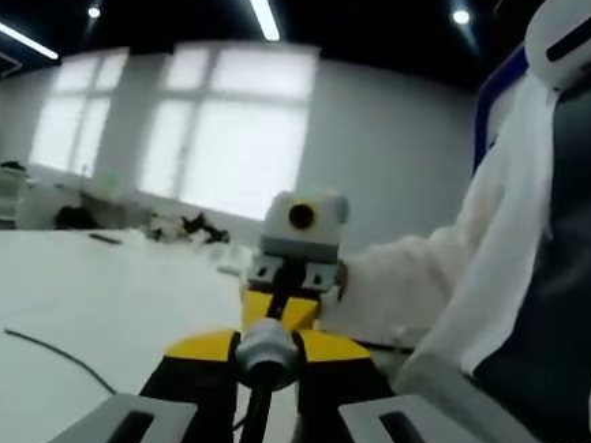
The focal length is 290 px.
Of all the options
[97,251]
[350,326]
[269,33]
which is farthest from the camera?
[269,33]

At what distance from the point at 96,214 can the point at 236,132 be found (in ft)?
4.933

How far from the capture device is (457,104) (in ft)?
7.589

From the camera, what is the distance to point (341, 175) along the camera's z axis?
2446 millimetres

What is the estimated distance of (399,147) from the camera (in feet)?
7.839

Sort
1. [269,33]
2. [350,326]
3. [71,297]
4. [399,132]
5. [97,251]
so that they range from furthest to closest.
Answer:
1. [399,132]
2. [269,33]
3. [97,251]
4. [71,297]
5. [350,326]

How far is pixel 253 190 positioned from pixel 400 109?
154.2 centimetres

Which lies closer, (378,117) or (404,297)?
(404,297)

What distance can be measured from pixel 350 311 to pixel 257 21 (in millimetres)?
3041

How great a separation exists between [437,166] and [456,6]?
4.850 feet

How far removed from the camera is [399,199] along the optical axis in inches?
94.44

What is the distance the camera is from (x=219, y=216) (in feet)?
8.380

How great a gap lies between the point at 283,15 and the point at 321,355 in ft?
9.823

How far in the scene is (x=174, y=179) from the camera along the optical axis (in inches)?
101.75

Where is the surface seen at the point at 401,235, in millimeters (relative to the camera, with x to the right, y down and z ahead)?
(930, 128, 2401)

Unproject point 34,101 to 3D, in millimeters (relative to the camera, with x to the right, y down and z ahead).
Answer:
(-3917, -1772, 2734)

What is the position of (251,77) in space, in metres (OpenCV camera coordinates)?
(-0.398, -1.387, 2.502)

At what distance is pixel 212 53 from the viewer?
2.531 m

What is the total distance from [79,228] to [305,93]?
2.143m

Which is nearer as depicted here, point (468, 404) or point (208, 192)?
point (468, 404)

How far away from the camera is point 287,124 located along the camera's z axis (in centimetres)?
248.4

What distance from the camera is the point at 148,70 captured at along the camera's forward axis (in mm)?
2593
